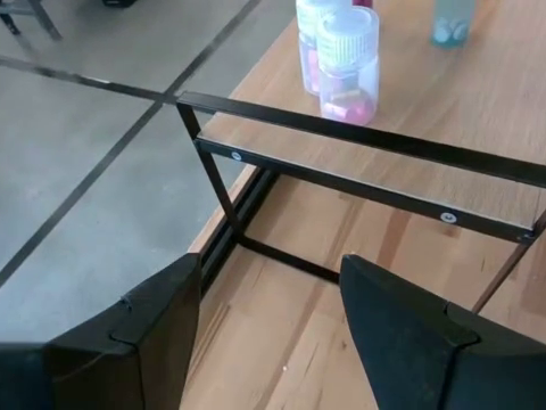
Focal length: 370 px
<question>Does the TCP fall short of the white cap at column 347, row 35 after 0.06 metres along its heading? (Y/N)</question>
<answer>Y</answer>
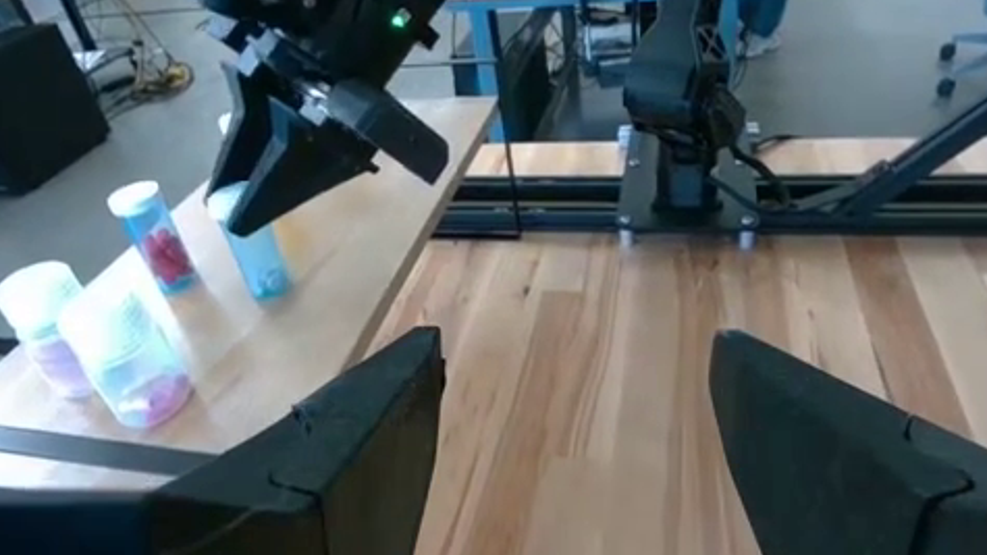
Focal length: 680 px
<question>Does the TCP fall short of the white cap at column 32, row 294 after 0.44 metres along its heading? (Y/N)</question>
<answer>N</answer>
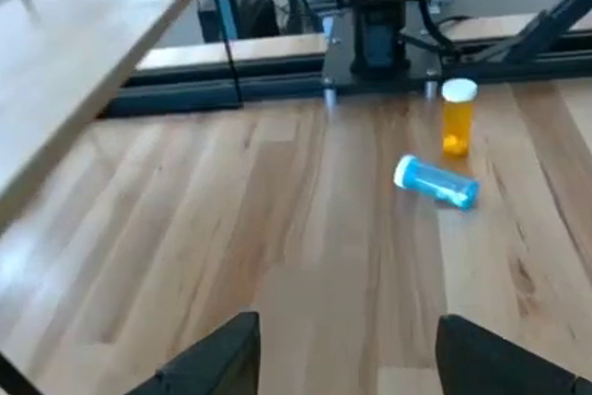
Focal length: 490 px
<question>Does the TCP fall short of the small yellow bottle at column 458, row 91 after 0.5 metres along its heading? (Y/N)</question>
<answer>N</answer>
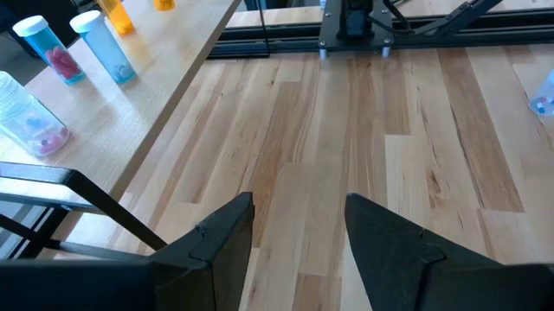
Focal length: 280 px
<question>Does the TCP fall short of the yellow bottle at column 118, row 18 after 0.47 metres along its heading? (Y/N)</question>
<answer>N</answer>
